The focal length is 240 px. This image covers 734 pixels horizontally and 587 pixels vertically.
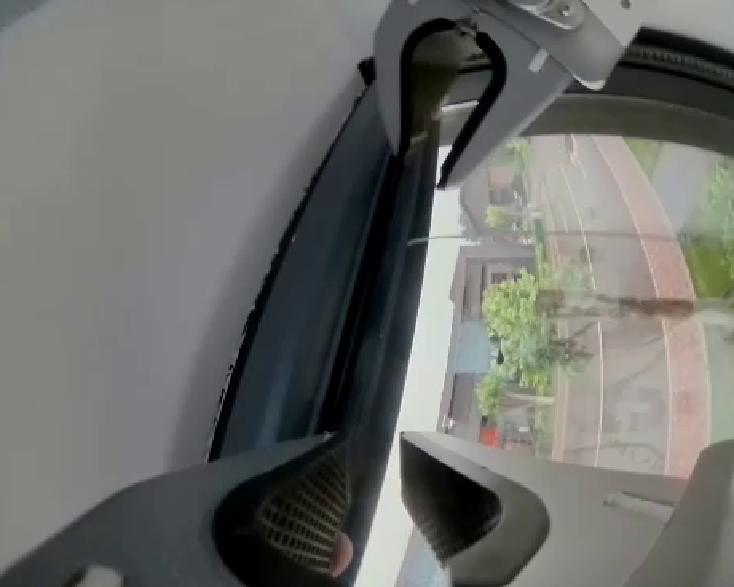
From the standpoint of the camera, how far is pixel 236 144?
173mm

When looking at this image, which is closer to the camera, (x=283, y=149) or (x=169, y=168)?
(x=169, y=168)

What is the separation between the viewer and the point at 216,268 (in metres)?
0.16

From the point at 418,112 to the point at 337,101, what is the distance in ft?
0.76

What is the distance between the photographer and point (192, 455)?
0.13 m

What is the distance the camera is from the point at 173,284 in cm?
13.6

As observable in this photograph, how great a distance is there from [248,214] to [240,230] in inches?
0.65

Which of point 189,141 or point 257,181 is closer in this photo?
point 189,141

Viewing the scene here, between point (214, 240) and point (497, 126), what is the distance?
0.19 meters

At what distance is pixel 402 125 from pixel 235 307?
173mm

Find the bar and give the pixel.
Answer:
(383, 235)

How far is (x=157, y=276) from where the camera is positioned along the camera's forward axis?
0.13 m

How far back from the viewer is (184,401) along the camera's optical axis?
136mm

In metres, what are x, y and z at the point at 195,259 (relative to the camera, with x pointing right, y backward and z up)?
(-0.120, -0.150, 0.026)

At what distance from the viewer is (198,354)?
14.9cm

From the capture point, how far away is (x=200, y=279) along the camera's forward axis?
0.15m

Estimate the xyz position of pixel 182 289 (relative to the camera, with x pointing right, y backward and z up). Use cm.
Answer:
(-12.5, -14.2, 0.5)
